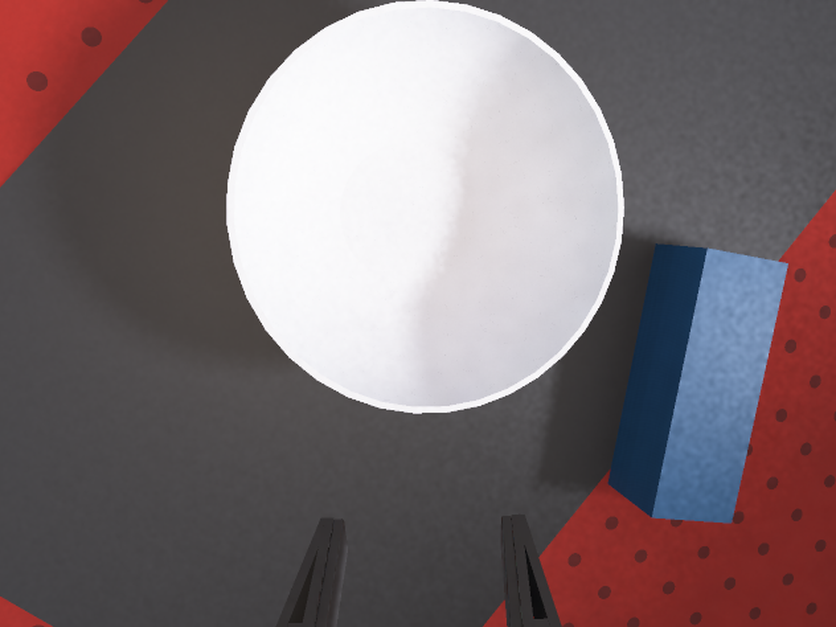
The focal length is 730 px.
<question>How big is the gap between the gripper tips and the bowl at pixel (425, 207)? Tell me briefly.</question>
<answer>About 0.267 m straight-line.</answer>
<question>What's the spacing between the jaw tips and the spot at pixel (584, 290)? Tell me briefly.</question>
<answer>About 0.239 m from the spot at pixel (584, 290).</answer>
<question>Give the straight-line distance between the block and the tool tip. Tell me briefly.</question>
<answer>roughly 0.286 m</answer>
